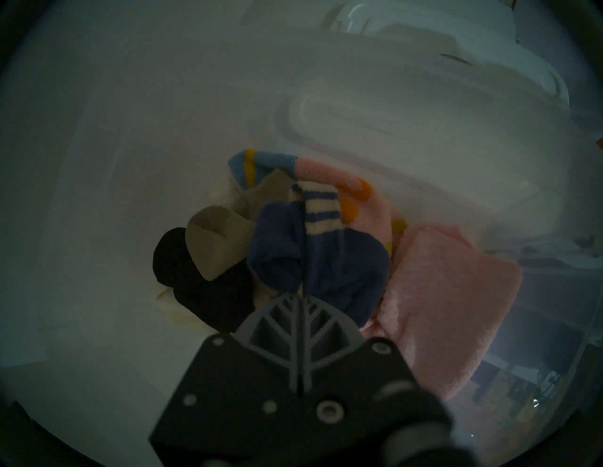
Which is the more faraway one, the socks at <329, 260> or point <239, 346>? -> socks at <329, 260>
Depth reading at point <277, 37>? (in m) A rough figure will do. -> 0.37
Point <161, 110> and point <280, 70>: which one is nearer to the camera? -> point <280, 70>
